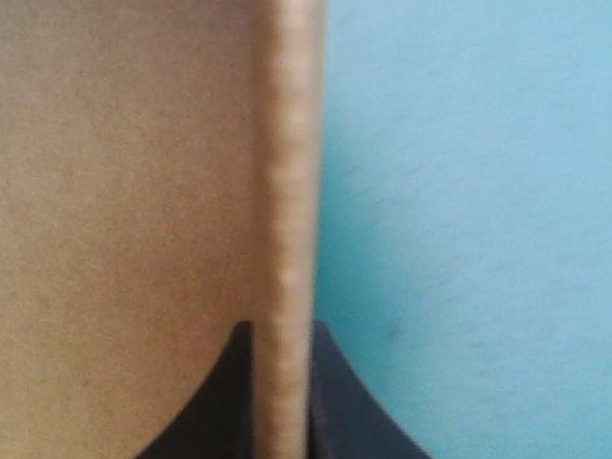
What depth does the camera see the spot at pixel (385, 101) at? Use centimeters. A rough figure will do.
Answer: 29 centimeters.
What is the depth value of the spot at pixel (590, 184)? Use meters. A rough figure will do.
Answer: 0.28 meters.
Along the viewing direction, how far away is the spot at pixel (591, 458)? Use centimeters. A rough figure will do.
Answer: 29 centimeters.
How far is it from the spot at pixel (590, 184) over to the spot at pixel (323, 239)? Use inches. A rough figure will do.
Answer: 5 inches.
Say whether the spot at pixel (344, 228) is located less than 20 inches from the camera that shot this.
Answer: Yes.
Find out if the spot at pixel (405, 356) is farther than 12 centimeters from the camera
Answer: Yes.
